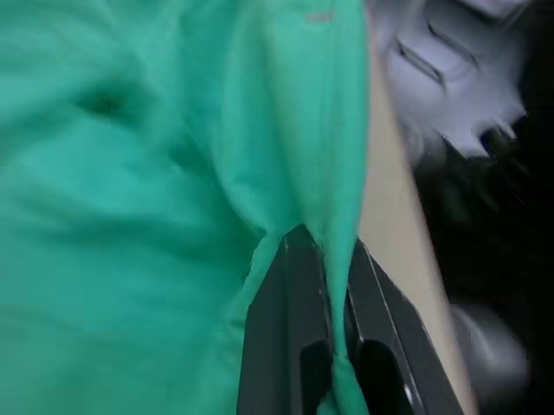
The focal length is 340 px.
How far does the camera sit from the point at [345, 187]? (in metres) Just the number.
0.074
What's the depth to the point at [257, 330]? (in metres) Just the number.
0.060
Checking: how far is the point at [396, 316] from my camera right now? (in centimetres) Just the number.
6.2
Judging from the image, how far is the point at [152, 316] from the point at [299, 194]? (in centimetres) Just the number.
5.5
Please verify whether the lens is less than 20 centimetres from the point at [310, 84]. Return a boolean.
True
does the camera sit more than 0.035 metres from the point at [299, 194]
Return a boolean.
True
